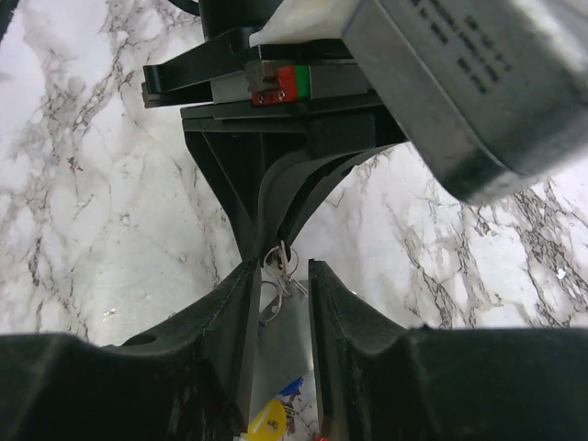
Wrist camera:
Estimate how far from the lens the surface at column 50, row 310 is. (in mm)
193
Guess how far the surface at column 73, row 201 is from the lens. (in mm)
225
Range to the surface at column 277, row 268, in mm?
192
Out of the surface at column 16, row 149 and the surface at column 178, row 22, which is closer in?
surface at column 16, row 149
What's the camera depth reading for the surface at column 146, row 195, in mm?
234
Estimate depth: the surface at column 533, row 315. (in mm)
224
